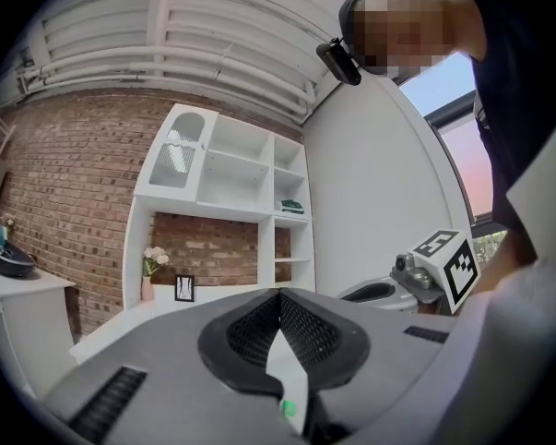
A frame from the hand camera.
Depth-wise, of point (204, 203) and point (279, 195), the nearer is point (204, 203).
Measured from the camera, point (359, 132) is 97 cm away.
The depth of point (289, 250) exceeds that of point (264, 285) by 35 cm.
